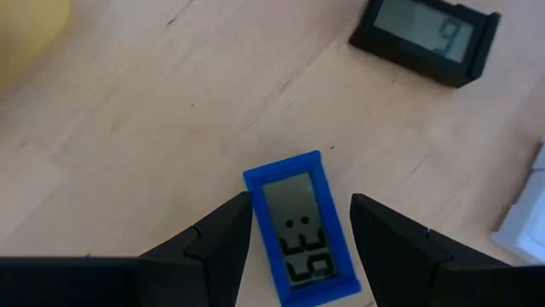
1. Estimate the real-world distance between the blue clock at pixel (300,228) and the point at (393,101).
Straight line: 8.0 cm.
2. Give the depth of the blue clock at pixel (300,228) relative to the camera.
Approximately 11.7 cm.
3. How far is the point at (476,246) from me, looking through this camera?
I'd say 13.5 cm.
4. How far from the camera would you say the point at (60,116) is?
I'd say 12.9 cm.
